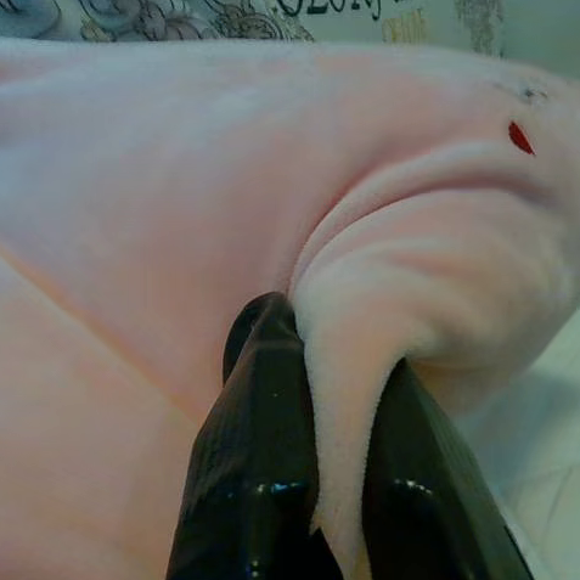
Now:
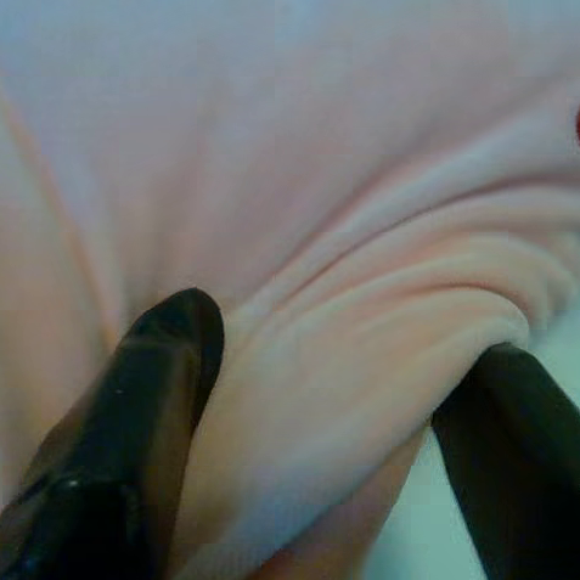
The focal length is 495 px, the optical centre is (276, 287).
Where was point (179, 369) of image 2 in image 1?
on the gripper
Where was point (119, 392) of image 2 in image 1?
on the gripper
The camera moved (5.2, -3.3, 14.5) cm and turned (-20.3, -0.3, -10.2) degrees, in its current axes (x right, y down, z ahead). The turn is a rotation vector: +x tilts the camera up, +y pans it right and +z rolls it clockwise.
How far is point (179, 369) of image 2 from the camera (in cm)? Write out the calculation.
In image 1: it moves with the camera, so can't triangulate
Estimated depth ≈ 7.4 cm
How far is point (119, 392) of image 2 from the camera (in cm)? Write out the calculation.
In image 1: it moves with the camera, so can't triangulate
Estimated depth ≈ 6.7 cm
